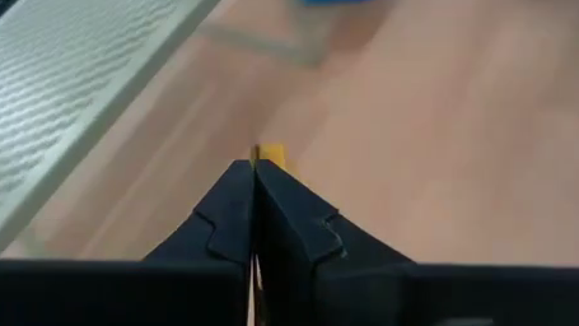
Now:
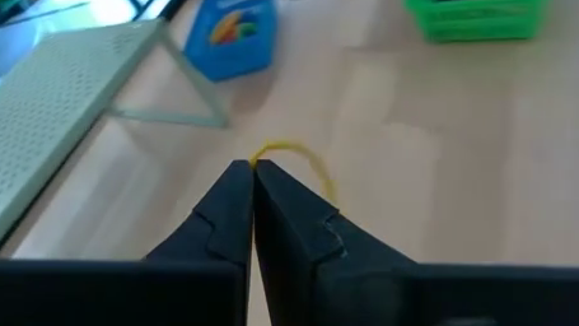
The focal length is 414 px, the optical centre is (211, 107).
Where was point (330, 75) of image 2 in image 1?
[464, 23]
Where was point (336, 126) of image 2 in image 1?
[468, 93]
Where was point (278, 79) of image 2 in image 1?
[390, 15]
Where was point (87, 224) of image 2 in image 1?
[142, 148]
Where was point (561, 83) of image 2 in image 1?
out of view
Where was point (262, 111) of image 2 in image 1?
[366, 53]
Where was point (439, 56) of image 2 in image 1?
out of view
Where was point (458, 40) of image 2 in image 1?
out of view
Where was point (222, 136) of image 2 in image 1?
[311, 76]
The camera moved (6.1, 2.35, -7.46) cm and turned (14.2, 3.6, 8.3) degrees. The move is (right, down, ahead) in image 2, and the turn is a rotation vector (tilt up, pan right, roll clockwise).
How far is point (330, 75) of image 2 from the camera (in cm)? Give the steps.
In image 1: (464, 23)
Lens distortion: small
With the camera's turn undone = (464, 23) rotated by (-14.2, -3.6, -8.3) degrees = (417, 96)
Disparity in x = 417 − 330 = 87 px
Pixels from centre = 417 − 211 = 206 px
Depth = (focal length × move right − pixels from centre × move ahead) ÷ disparity = (414 × 6.1 − 206 × (-7.46)) ÷ 87 = (2525.4 − (-1536.76)) ÷ 87 = 4062.16 ÷ 87 = 46.7 cm
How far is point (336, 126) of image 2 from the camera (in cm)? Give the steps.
In image 1: (468, 93)
Lens distortion: small
With the camera's turn undone = (468, 93) rotated by (-14.2, -3.6, -8.3) degrees = (439, 161)
Disparity in x = 439 − 336 = 103 px
Pixels from centre = 439 − 211 = 228 px
Depth = (focal length × move right − pixels from centre × move ahead) ÷ disparity = (414 × 6.1 − 228 × (-7.46)) ÷ 103 = (2525.4 − (-1700.88)) ÷ 103 = 4226.28 ÷ 103 = 41.0 cm
